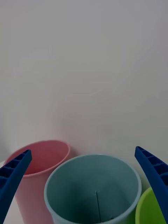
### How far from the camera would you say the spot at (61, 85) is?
366 mm

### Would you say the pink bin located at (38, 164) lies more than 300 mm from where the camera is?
Yep

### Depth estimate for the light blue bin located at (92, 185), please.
327 mm

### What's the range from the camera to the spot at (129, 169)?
265 mm

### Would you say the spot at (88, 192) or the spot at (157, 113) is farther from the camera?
The spot at (88, 192)

